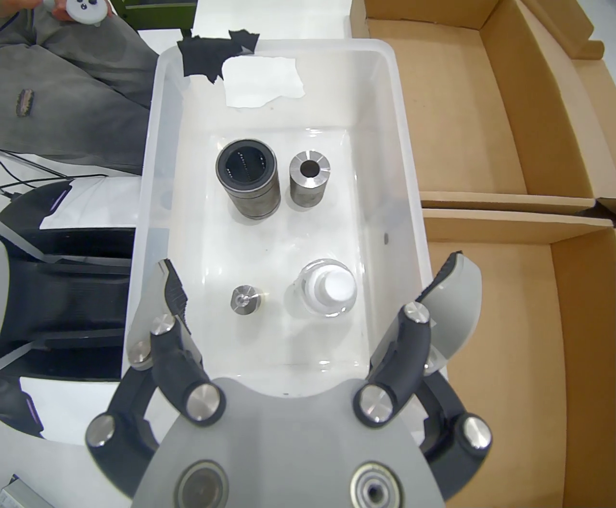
<question>Work out how far the surface at (201, 205) is from the bin at (402, 144). (in meters)</question>
<answer>0.21 meters or so.</answer>
<question>What's the z-distance of the surface at (285, 307) from the camera in meters?</question>
<answer>It's 0.24 meters away.</answer>
<question>Quick one: depth of the surface at (507, 82) in meters?</question>
<answer>Its depth is about 0.28 meters.</answer>
<question>how much further is the surface at (89, 196) than the bin at (402, 144) from the cam
(in meters)</question>
<answer>It's 0.33 meters farther away.</answer>
<question>Looking from the camera, how much further away is the surface at (187, 164) than the surface at (399, 300) in meters?</question>
<answer>Approximately 0.09 meters.</answer>
<question>Estimate how far from the lens the surface at (201, 205) is. (in meters)</question>
<answer>I'd say 0.25 meters.</answer>
